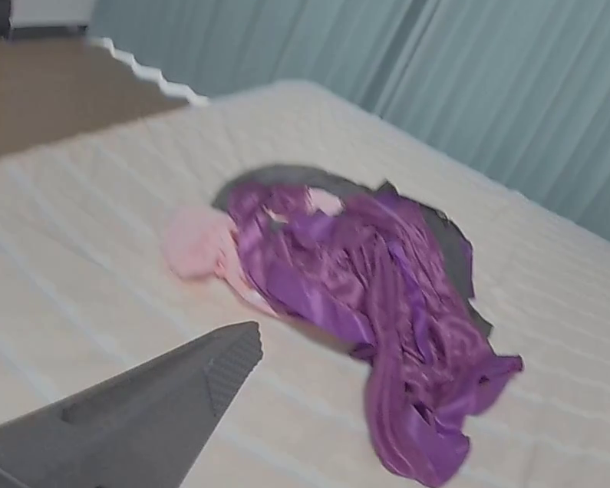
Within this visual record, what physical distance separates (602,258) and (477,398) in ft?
3.02

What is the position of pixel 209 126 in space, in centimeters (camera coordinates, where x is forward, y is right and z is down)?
(83.1, -20.6, -23.4)

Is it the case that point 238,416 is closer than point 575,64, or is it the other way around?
point 238,416

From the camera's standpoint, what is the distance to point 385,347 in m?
0.46

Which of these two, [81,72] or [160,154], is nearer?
[160,154]

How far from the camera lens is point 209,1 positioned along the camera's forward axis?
1.59 metres

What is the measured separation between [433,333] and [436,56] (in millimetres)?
1256

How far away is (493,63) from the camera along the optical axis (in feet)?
4.27

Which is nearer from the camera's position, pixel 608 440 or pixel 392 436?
pixel 392 436

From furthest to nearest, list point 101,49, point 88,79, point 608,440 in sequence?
point 101,49 → point 88,79 → point 608,440

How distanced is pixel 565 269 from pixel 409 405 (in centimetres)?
73.1

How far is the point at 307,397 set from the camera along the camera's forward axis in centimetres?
43.6

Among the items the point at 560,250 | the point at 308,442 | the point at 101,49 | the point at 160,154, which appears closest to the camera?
the point at 308,442

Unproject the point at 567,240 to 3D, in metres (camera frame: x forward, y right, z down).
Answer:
(1.058, 0.788, 0.026)

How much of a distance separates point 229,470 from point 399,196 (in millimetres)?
505

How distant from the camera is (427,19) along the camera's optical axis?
50.89 inches

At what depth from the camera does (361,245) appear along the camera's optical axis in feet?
1.76

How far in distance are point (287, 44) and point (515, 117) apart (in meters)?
1.01

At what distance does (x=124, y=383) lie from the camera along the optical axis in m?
0.08

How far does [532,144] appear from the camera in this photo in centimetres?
139.8

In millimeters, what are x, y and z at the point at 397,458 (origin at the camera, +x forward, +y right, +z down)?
(390, 79, 219)

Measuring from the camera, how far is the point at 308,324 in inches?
20.60

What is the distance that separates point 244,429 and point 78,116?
4.722 ft
